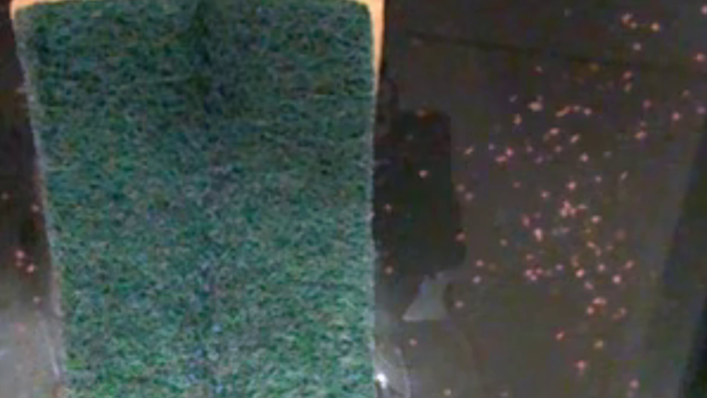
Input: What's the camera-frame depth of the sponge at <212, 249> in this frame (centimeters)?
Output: about 11.3 centimeters
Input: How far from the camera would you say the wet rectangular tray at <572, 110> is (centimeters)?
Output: about 14.2 centimeters
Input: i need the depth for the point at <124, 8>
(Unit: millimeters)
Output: about 103 millimeters
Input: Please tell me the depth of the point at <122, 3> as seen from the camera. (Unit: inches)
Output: about 4.0 inches
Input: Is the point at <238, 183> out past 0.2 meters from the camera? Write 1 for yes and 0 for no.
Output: 0
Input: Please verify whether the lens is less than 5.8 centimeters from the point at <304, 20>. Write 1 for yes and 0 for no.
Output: 0
